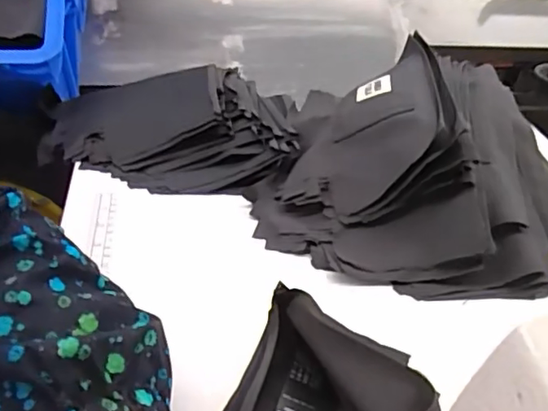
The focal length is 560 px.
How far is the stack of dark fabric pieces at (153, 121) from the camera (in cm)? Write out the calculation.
Endpoints: (40, 142), (299, 142)
Real size ≈ 28.6 cm
Size in pixels = 299 − 40 = 259 px
Depth = focal length × real size ÷ size in pixels = 560 × 28.6 ÷ 259 = 61.8 cm
